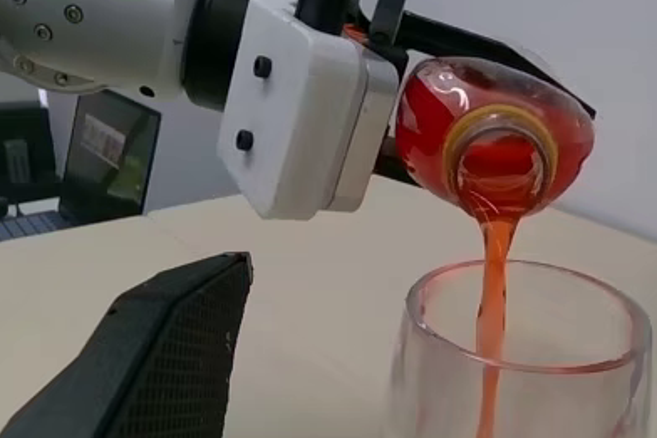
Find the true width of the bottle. 53 millimeters
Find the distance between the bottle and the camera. 173 millimeters
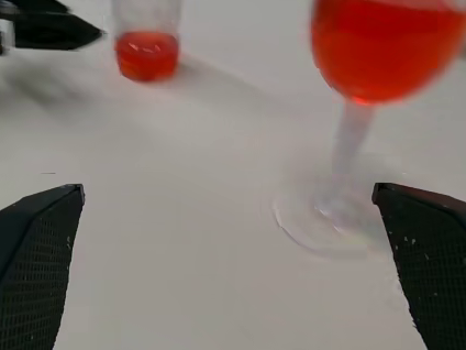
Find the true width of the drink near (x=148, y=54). 58 millimeters
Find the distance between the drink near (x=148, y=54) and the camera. 399 millimeters
